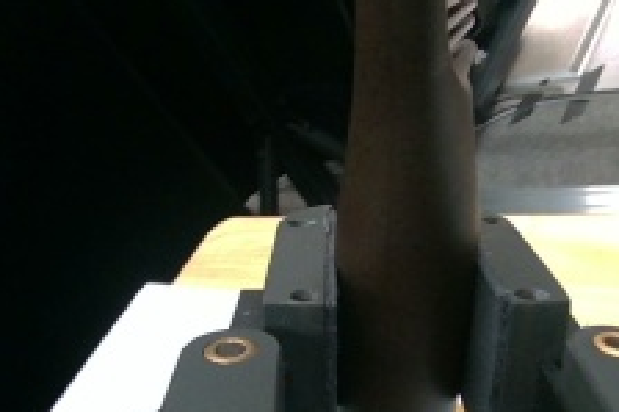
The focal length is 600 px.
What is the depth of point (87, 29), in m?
1.168
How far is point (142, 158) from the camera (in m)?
1.290
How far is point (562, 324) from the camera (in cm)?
7.9
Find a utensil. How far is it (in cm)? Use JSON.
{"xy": [404, 147], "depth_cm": 8.1}
